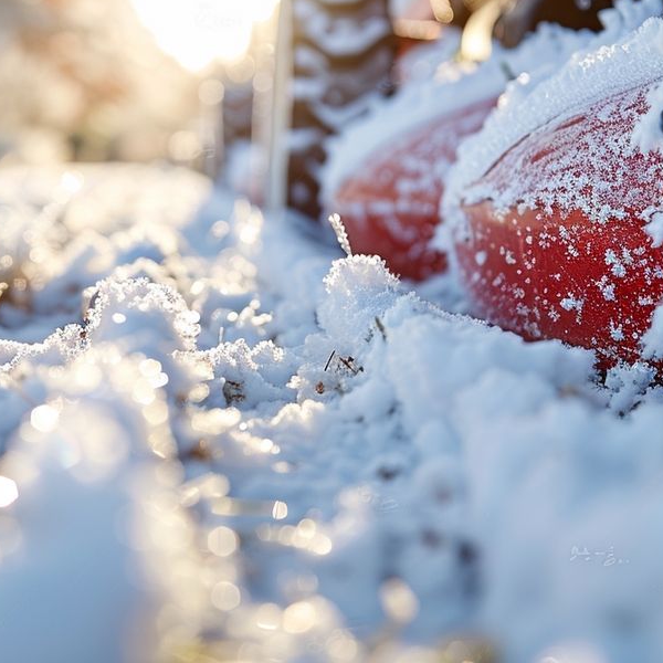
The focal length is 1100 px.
distance the black rubber wheel at (x=318, y=79) and the red mower body panel at (x=575, y=235)
=> Around 0.495 meters
Is the distance from the camera to the black rubber wheel at (x=318, y=79) greater than the distance to the red mower body panel at (x=575, y=235)? Reply YES or NO.
=> YES
In the actual world, pixel (x=454, y=483) is how far from pixel (x=632, y=165)?
=> Around 0.141 meters
Out of pixel (x=632, y=165) and pixel (x=454, y=483), which is closer in?
=> Pixel (x=454, y=483)
Please report the distance between the lens and pixel (x=546, y=485).
=> Around 0.294 meters
Distance of pixel (x=119, y=526) from the lens?
=> Around 0.261 meters
